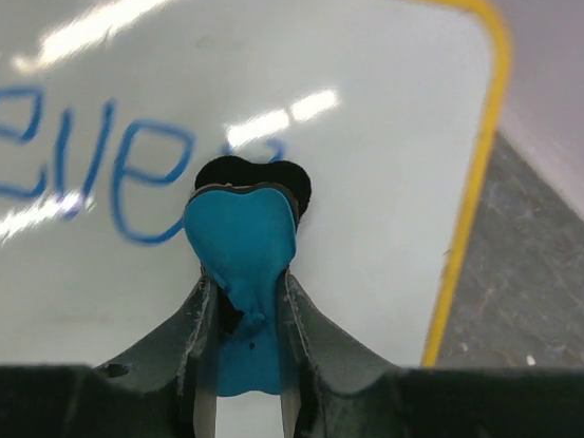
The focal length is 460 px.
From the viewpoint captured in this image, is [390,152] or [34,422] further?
[390,152]

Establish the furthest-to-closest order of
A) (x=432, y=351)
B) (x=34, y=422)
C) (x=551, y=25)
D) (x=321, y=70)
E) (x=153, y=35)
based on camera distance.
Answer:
(x=551, y=25) → (x=432, y=351) → (x=321, y=70) → (x=153, y=35) → (x=34, y=422)

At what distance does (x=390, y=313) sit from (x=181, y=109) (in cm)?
12.3

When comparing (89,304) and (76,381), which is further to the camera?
(89,304)

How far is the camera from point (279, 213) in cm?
13.3

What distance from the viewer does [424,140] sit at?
18.4 centimetres

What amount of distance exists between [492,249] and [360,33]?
27.4 centimetres

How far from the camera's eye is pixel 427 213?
7.65 inches

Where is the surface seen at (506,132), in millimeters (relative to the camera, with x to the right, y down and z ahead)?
(203, -82, 454)

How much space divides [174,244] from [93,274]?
0.101 ft

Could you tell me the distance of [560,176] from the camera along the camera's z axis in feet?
1.45

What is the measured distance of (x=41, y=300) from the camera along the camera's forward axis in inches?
6.03

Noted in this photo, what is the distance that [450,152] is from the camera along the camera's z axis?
0.618ft

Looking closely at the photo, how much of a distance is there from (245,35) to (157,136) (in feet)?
0.15

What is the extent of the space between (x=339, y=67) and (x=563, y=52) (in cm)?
32.8

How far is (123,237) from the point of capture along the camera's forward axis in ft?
0.52

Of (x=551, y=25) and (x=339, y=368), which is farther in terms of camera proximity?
(x=551, y=25)

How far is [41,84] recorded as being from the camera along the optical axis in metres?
0.14

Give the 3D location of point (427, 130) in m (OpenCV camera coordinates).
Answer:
(0.052, -0.034, 0.183)

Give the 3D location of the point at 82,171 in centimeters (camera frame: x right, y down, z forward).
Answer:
(-7.0, -1.6, 14.7)

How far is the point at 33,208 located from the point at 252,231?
7.6 centimetres

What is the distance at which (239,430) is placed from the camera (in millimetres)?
193

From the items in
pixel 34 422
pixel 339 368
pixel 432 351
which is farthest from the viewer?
pixel 432 351
